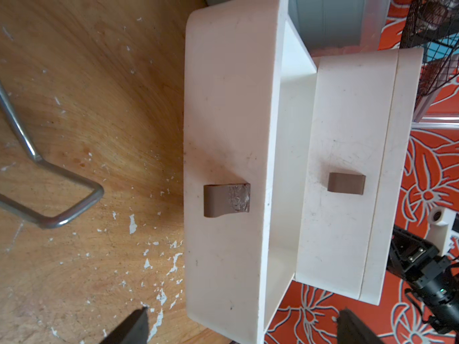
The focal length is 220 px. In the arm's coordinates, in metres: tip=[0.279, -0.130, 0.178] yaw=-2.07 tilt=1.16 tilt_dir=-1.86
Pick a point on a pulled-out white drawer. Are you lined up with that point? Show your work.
Pulled-out white drawer: pixel (286, 123)
Spot straight below the gripper: (31, 243)
Offset right in the image ≈ 0.213 m
Offset up in the image ≈ 0.077 m
Image right, in the arm's axes = (cos(yaw), sin(yaw)) = (cos(-2.07), sin(-2.07)) = (-0.479, -0.878)
Image up, in the arm's axes = (-sin(yaw), cos(yaw)) = (0.878, -0.479)
Move = offset right × image right + offset up × image up = 0.213 × (-0.479, -0.878) + 0.077 × (0.878, -0.479) = (-0.034, -0.224) m
Target = tip + move = (0.279, -0.130) + (-0.034, -0.224) = (0.245, -0.354) m
Distance to move = √((-0.034)² + (-0.224)²) = 0.227 m
Lined up (within 0.02 m)? 0.227 ≥ 0.02, so no
